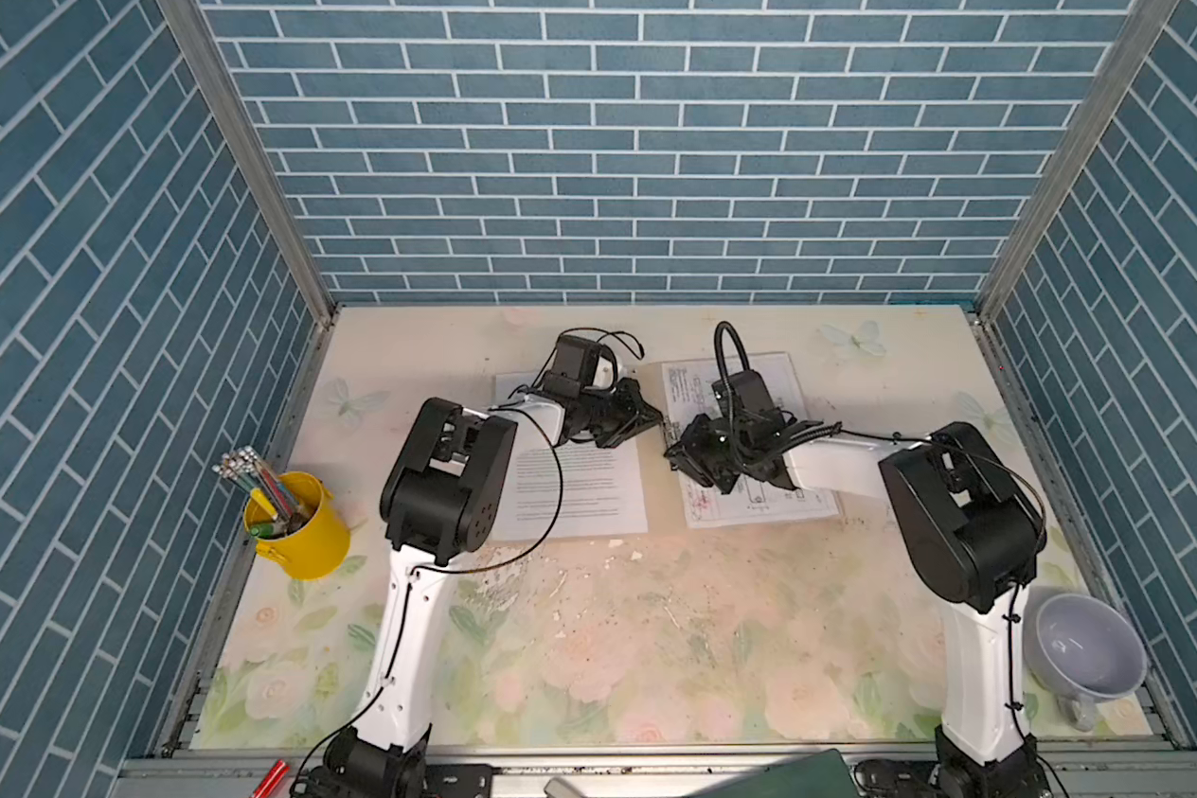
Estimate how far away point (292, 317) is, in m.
1.185
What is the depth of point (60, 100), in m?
0.686
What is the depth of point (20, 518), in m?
0.642
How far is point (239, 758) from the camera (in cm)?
79.4
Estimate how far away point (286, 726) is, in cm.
80.6
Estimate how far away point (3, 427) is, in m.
0.624
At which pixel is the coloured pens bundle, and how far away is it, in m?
(242, 467), 0.827 m
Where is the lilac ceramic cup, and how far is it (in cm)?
(1079, 651), 85.7 cm
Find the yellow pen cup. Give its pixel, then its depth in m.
(310, 537), 0.842 m
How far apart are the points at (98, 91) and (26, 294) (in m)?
0.251
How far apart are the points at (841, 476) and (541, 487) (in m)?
0.459
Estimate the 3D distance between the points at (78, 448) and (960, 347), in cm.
125.2
